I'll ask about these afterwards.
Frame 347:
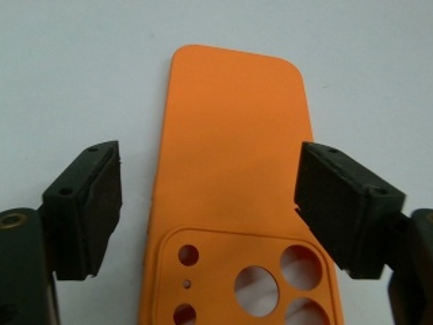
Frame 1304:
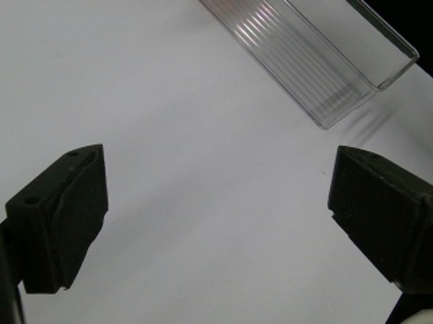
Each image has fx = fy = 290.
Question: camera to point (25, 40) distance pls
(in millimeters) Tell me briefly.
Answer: Point (25, 40) appears at a camera distance of 252 millimeters.

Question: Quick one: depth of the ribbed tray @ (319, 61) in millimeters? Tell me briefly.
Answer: The z-distance from the camera to the ribbed tray @ (319, 61) is 373 millimeters.

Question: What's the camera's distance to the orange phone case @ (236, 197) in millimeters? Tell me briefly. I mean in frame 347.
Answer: From where the picture was taken, the orange phone case @ (236, 197) is about 127 millimeters away.

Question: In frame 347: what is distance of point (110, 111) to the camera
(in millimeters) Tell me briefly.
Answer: From the lens, point (110, 111) is about 147 millimeters away.

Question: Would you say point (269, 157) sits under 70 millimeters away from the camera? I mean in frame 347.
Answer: No

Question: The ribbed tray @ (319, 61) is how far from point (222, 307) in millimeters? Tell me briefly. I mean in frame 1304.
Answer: Measured in 3D, the distance from point (222, 307) to the ribbed tray @ (319, 61) is 307 millimeters.

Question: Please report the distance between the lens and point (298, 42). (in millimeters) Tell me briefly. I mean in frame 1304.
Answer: The z-distance from the camera to point (298, 42) is 375 millimeters.

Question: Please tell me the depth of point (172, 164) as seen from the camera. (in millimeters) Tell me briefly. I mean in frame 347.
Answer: The distance between the lens and point (172, 164) is 129 millimeters.

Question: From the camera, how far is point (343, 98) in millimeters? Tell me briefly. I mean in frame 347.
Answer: Measured from the camera, point (343, 98) is 190 millimeters away.

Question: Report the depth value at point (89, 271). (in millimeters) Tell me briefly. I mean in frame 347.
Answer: The z-distance from the camera to point (89, 271) is 72 millimeters.

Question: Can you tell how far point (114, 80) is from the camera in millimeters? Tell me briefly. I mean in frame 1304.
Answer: Point (114, 80) is at a depth of 265 millimeters.

